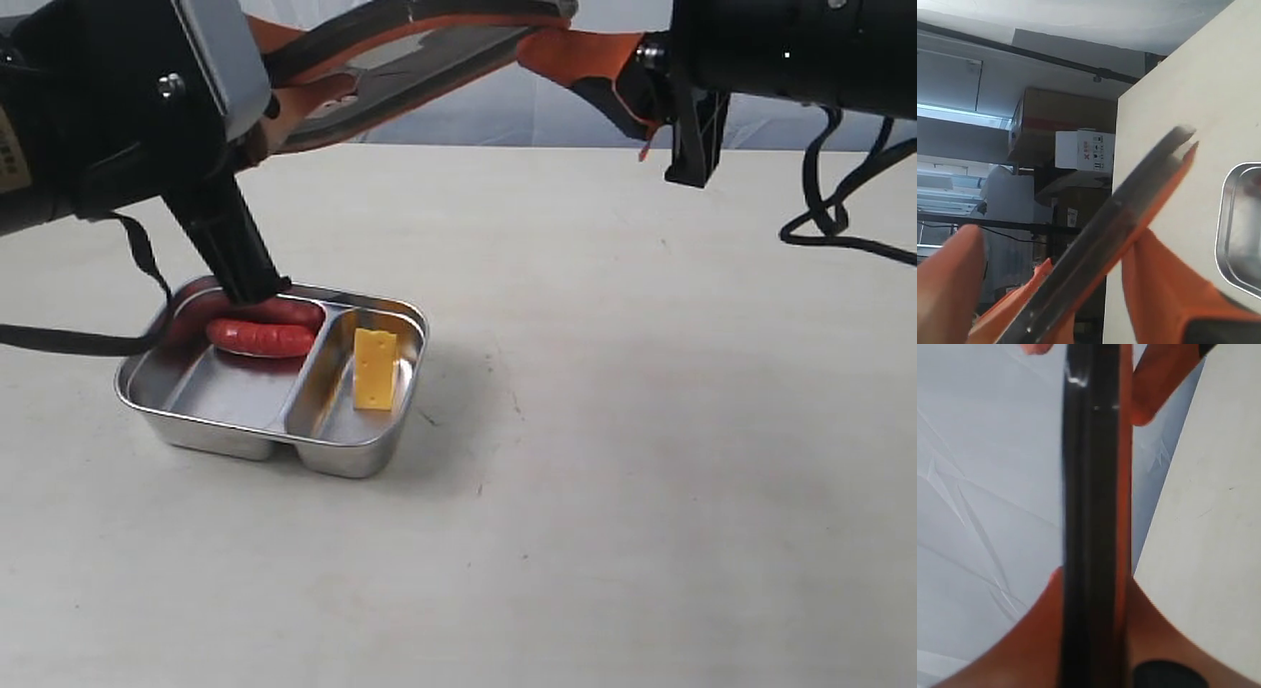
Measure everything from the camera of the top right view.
For the fingertips to be even with the lunch box at <1230, 244>, the arm must advance 0.285 m.
Measured against the claw, the lunch box at <1230, 244> lies right.
